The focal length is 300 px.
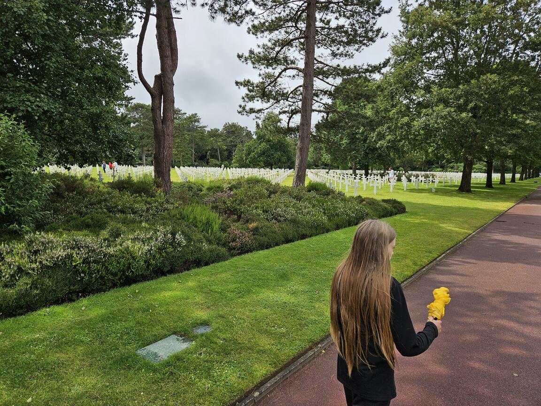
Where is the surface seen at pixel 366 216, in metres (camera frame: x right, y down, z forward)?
(3.78, 0.53, 11.88)

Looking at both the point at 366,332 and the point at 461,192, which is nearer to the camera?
the point at 366,332

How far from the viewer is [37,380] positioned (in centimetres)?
288

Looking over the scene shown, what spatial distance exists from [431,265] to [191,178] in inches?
979

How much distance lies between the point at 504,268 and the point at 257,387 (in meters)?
6.54

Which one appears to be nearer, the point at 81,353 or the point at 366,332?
the point at 366,332

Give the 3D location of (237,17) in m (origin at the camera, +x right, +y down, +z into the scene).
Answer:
(-1.45, -8.27, 13.38)

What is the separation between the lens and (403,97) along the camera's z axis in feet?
81.6

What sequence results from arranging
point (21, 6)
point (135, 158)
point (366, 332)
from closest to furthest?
1. point (366, 332)
2. point (21, 6)
3. point (135, 158)

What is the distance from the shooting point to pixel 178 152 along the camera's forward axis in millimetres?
66375

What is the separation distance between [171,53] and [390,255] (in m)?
11.3

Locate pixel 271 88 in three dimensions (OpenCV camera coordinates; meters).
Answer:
(0.06, -6.32, 16.59)

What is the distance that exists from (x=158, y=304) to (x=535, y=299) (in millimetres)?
6167

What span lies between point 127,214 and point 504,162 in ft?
145

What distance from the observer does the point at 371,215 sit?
1212 centimetres

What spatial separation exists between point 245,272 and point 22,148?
4400mm

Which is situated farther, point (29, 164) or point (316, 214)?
point (316, 214)

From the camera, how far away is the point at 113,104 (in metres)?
9.30

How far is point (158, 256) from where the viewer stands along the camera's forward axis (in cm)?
559

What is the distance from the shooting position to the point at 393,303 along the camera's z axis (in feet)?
5.91

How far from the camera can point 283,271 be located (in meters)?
6.06

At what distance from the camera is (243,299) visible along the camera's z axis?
4.75m

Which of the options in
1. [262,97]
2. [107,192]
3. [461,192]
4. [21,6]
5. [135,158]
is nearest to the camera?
[21,6]
